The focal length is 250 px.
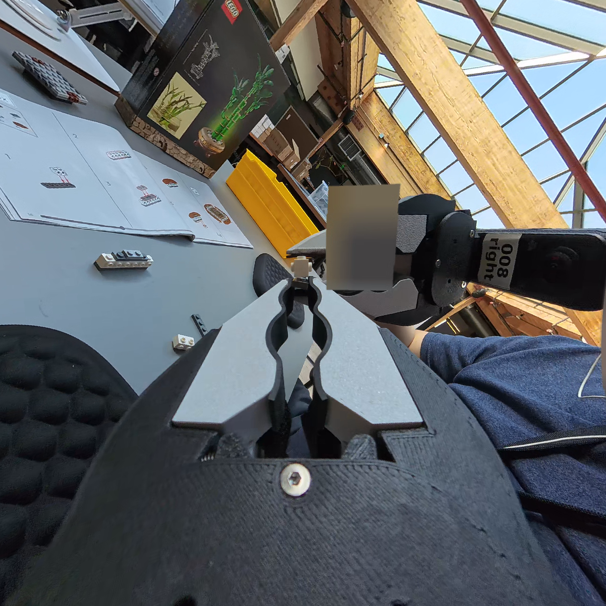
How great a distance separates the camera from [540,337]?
1.090 ft

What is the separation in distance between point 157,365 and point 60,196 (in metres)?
0.180

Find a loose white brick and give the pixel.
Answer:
(183,342)

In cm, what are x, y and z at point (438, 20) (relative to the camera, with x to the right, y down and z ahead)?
(266.1, -554.7, 499.0)

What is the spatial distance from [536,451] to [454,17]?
7.659 meters

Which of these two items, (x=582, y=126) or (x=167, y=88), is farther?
(x=582, y=126)

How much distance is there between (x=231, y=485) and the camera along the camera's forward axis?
0.049m

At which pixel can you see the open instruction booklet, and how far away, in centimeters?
(98, 183), 28.0 centimeters

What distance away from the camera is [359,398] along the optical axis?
0.229ft

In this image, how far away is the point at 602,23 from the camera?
12.780 feet

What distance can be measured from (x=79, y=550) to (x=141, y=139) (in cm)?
56.9

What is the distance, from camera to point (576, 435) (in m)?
0.202

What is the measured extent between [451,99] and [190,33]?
480.4cm

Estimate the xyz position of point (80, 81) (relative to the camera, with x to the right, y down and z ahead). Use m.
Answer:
(-0.341, -0.340, 0.390)

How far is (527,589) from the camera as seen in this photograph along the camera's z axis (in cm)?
3.8

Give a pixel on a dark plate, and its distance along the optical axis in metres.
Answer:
(199, 324), 0.270 metres

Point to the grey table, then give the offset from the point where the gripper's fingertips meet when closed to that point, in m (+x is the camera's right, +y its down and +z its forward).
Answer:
(65, 295), offset (-0.169, 0.009, 0.030)

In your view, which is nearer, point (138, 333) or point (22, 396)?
point (22, 396)

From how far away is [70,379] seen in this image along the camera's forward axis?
13.9 centimetres

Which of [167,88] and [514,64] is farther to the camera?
[514,64]

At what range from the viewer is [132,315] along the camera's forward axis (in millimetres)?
216
